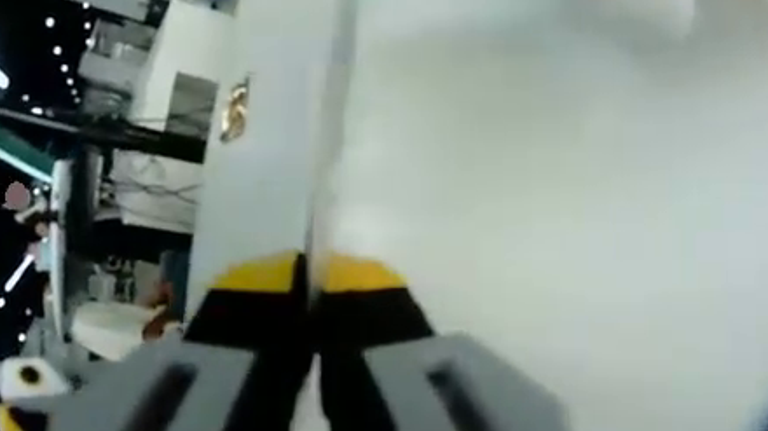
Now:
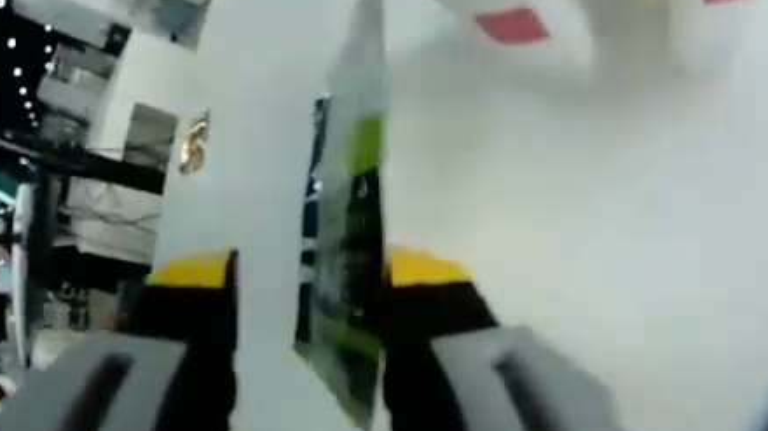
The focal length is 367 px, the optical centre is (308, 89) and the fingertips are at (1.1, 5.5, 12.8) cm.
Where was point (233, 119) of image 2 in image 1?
[276, 84]
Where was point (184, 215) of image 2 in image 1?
[228, 185]
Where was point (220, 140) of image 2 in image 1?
[260, 106]
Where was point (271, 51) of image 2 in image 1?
[313, 10]
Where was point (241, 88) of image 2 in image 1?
[284, 52]
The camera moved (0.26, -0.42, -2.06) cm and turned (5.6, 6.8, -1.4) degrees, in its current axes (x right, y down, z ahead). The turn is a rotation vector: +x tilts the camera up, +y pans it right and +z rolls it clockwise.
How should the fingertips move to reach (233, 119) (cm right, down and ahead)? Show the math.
In image 1: (276, 84)
Lens distortion: small
Without the rotation = (276, 84) rotated by (-5.6, -6.8, 1.4) degrees = (231, 119)
Parallax in x = 231 - 233 = -2 px, too small to triangulate
Estimated depth: about 32.8 cm
Right of the camera: about -6.8 cm
Down from the camera: about 2.8 cm
From the fingertips = (right, down, depth) - fingertips = (-6.8, 2.8, 32.8) - (1.1, 5.5, 12.8) = (-7.9, -2.7, 20.0) cm
Between the fingers? no
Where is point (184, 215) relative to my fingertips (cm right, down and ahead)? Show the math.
In image 1: (228, 185)
Lens distortion: too large to triangulate
Estimated depth: about 34.6 cm
Right of the camera: about -12.8 cm
Down from the camera: about 13.0 cm
From the fingertips = (right, down, depth) - fingertips = (-12.8, 13.0, 34.6) - (1.1, 5.5, 12.8) = (-13.9, 7.5, 21.8) cm
Between the fingers? no
